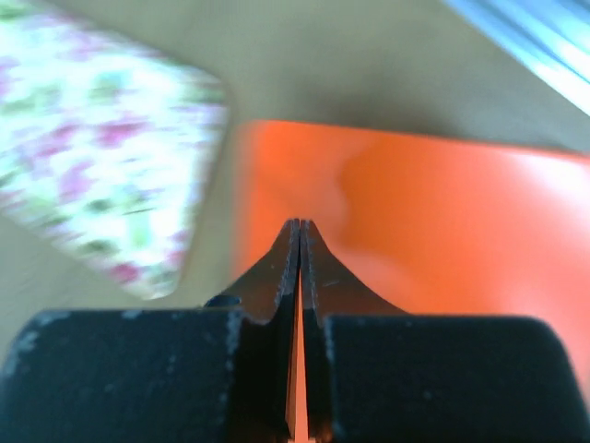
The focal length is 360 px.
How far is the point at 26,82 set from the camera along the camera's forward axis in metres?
0.39

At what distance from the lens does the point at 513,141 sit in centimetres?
22.4

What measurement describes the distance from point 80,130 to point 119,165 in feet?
0.23

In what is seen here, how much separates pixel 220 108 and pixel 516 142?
0.765ft

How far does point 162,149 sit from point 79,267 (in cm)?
18.1

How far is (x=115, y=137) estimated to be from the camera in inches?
13.59

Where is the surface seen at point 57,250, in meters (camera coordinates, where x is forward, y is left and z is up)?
(0.392, 0.286, -0.044)

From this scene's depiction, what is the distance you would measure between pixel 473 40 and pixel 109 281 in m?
0.40

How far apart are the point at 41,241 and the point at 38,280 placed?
0.172ft

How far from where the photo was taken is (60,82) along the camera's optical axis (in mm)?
369

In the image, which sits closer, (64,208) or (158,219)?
(158,219)

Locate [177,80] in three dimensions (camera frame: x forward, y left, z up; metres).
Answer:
(0.315, 0.114, 0.123)

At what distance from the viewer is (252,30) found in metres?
0.29

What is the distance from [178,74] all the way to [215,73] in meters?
0.04

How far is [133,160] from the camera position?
0.34 metres

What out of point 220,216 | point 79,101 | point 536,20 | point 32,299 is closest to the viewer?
point 536,20

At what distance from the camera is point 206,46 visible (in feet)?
1.00

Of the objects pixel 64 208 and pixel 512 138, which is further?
pixel 64 208

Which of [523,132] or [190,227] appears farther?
[190,227]

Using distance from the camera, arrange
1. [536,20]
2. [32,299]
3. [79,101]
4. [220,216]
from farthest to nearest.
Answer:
[32,299] > [79,101] > [220,216] > [536,20]

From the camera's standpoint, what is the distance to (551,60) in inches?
8.38

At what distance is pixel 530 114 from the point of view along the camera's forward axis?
0.718 ft

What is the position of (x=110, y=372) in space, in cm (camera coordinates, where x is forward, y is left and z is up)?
(3.5, 2.0, -1.7)
